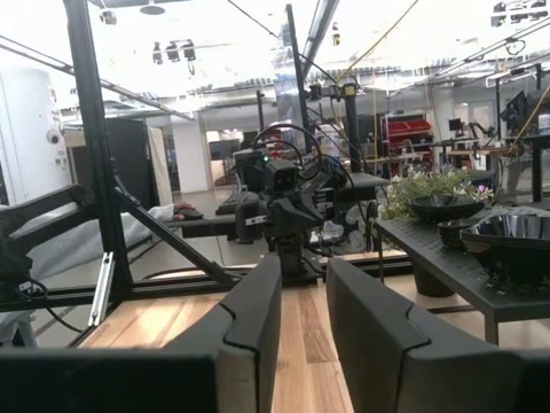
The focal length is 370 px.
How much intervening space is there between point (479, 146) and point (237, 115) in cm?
271.0

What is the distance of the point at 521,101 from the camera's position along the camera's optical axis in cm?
405.4

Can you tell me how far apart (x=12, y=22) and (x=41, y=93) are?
2.165 ft

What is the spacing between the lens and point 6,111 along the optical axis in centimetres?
294.9

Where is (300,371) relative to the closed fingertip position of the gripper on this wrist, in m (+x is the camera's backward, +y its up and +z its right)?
(-0.335, -0.177, 0.022)

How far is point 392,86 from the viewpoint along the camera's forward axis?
168.84 inches

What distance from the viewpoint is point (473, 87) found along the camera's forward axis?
4377 millimetres

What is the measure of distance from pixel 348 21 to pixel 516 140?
2093 mm

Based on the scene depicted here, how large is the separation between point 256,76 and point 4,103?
2.445m

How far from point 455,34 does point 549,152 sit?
1608 mm

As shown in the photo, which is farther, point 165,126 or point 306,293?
point 165,126

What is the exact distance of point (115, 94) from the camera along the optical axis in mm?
4101

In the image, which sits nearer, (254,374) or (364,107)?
(254,374)

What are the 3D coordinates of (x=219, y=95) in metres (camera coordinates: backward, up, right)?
(-4.276, 1.268, -0.639)

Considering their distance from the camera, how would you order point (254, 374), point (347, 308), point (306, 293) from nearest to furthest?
point (254, 374)
point (347, 308)
point (306, 293)

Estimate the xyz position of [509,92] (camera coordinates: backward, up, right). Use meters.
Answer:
(-4.368, 1.330, 2.732)

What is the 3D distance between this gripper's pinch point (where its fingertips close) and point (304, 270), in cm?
65.0

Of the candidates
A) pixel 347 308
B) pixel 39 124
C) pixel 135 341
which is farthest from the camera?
pixel 39 124

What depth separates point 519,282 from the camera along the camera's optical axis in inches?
12.19

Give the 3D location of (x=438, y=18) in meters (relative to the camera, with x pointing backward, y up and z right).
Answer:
(-4.075, 2.042, 1.778)

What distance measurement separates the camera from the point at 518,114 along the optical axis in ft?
13.272

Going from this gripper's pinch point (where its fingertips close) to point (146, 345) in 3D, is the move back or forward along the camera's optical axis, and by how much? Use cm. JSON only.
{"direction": "forward", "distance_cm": 43.3}

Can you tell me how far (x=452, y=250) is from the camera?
41.4 cm

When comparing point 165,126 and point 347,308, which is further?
point 165,126

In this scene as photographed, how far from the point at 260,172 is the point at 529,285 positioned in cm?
42.1

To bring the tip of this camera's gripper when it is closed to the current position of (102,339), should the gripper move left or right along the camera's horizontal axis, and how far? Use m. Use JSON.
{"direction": "left", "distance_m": 0.279}

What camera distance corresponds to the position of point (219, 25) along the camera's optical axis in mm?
3978
